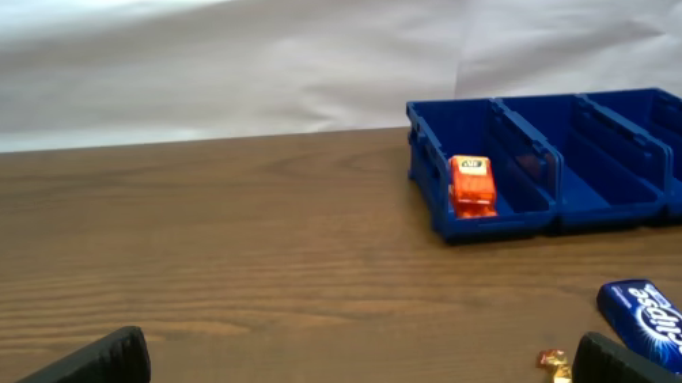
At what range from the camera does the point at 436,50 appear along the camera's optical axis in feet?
1.895

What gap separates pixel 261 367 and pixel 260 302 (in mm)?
62

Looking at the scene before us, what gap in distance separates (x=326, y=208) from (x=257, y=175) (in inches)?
4.54

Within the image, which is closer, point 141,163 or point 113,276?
point 113,276

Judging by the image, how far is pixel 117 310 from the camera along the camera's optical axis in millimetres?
348

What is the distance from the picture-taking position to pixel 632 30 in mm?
584

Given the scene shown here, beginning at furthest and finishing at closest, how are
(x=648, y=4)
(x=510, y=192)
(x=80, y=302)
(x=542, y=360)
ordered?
(x=648, y=4) → (x=510, y=192) → (x=80, y=302) → (x=542, y=360)

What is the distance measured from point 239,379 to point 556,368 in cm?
20.5

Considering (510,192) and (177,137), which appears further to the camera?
(177,137)

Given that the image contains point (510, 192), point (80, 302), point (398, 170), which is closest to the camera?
point (80, 302)

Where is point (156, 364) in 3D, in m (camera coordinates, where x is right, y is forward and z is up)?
(-0.126, 0.302, -0.119)

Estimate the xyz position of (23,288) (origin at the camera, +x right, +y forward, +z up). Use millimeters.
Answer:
(-268, 375, -82)

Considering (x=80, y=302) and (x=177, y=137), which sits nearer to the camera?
(x=80, y=302)

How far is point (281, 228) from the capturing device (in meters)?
0.434

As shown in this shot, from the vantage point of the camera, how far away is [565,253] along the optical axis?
0.382m

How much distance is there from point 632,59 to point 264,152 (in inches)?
20.82

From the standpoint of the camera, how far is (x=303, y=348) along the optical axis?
30.9 centimetres

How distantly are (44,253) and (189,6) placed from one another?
32.2cm

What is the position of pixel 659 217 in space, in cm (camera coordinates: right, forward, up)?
(29.4, 39.5, -2.4)

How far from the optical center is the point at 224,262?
1.286 feet

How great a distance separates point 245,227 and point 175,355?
0.506ft

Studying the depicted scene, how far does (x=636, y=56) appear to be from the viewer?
1.982 feet

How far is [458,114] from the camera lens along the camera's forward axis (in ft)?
1.611
